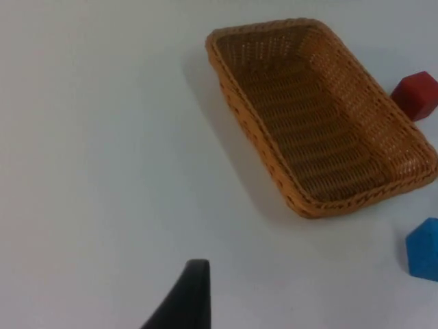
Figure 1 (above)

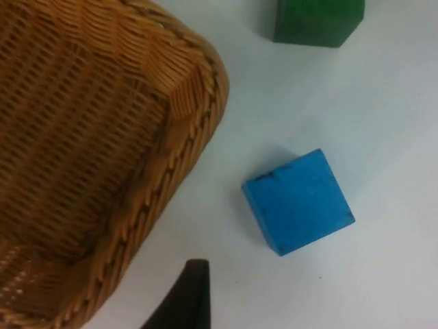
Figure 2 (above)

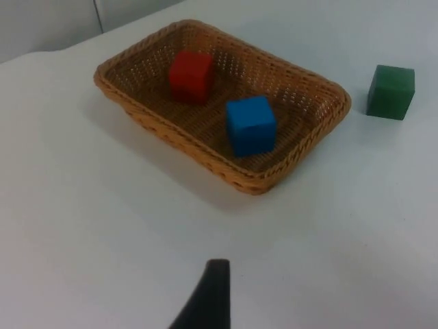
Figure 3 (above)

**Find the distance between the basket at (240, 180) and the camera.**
44.0 cm

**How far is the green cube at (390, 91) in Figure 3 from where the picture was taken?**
54.4 cm

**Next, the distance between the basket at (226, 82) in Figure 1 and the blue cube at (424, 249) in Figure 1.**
28.7 cm

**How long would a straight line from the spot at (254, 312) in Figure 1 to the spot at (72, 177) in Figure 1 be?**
24.0 cm

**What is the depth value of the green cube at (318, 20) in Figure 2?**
26.6 cm

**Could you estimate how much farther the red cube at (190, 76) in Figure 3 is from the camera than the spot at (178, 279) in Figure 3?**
12.0 cm

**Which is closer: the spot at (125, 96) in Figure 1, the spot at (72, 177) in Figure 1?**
The spot at (72, 177) in Figure 1

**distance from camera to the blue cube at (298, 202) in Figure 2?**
24.8 cm

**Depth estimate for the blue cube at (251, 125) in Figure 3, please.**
48.6 cm

